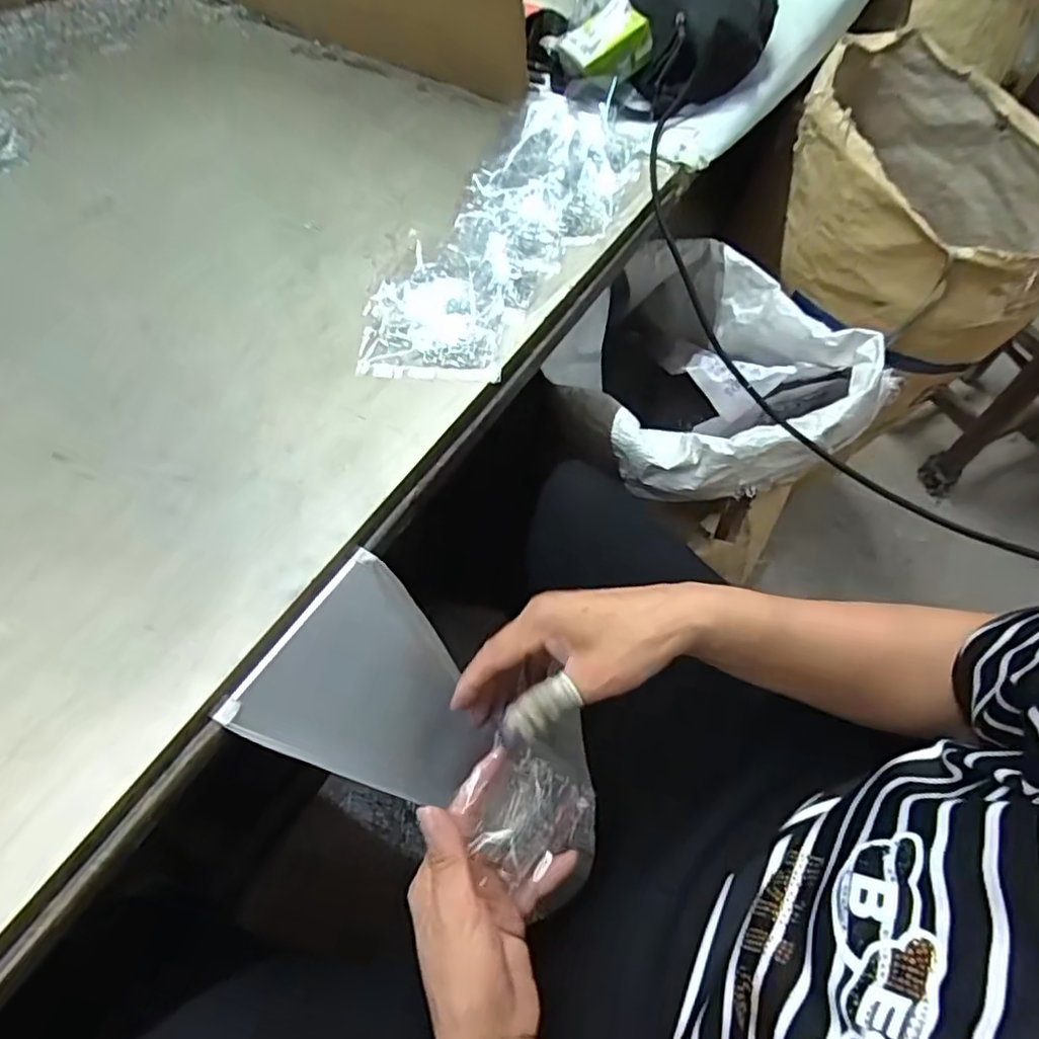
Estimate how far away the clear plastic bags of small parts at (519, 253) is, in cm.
49.8
